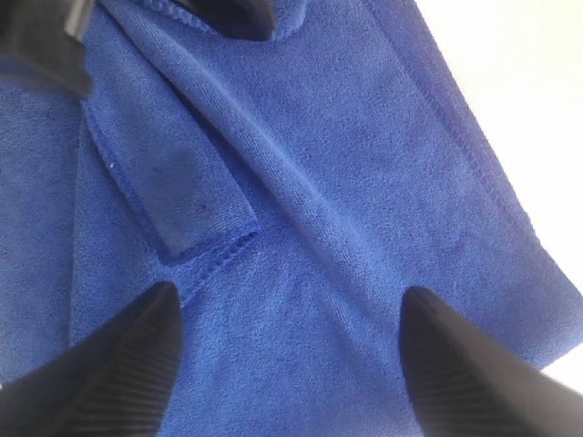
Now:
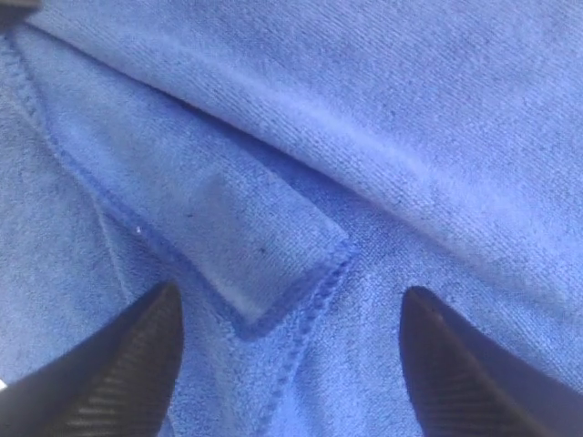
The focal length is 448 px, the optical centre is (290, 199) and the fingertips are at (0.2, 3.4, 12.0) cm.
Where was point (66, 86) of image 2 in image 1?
[102, 48]
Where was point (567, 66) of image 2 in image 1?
[410, 167]
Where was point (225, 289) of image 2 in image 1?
[164, 226]
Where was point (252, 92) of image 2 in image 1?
[233, 107]
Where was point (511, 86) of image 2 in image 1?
[379, 166]
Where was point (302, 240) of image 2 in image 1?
[231, 210]
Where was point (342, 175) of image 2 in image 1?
[270, 179]
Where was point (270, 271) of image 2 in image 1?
[203, 222]
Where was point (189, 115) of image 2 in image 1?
[183, 105]
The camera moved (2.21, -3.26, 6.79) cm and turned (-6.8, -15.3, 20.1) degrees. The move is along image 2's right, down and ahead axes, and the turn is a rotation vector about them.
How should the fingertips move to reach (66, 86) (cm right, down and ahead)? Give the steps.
Match in image 1: (102, 48)
Lens distortion: small
Without the rotation = (102, 48) rotated by (6.8, 15.3, -20.1) degrees = (179, 54)
Parallax in x = 179 − 66 = 113 px
Pixels from centre = 179 − 290 = -111 px
Depth = (focal length × move right − pixels from centre × move ahead) ÷ parallax = (448 × 2.21 − (-111) × 6.79) ÷ 113 = (990.08 − (-753.69)) ÷ 113 = 1743.77 ÷ 113 = 15.4 cm
Right of the camera = (x − centre x) × depth ÷ focal length = (66 − 290) × 15.4 ÷ 448 = -7.7 cm
Down from the camera = (y − centre y) × depth ÷ focal length = (86 − 199) × 15.4 ÷ 448 = -3.9 cm
From the fingertips = (right, down, depth) − fingertips = (-7.7, -3.9, 15.4) − (0.2, 3.4, 12.0) = (-7.9, -7.3, 3.4) cm
Would closing now pinch that exact spot? no
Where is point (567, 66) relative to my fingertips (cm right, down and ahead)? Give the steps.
Match in image 1: (410, 167)
Lens distortion: small
Without the rotation = (410, 167) rotated by (6.8, 15.3, -20.1) degrees = (522, 39)
Parallax in x = 522 − 567 = -45 px
Pixels from centre = 522 − 290 = 232 px
Depth = (focal length × move right − pixels from centre × move ahead) ÷ parallax = (448 × 2.21 − 232 × 6.79) ÷ (-45) = (990.08 − 1575.28) ÷ (-45) = -585.2 ÷ (-45) = 13.0 cm
Right of the camera = (x − centre x) × depth ÷ focal length = (567 − 290) × 13.0 ÷ 448 = 8.0 cm
Down from the camera = (y − centre y) × depth ÷ focal length = (66 − 199) × 13.0 ÷ 448 = -3.9 cm
From the fingertips = (right, down, depth) − fingertips = (8.0, -3.9, 13.0) − (0.2, 3.4, 12.0) = (7.8, -7.3, 1.0) cm
Would closing now pinch that exact spot? no
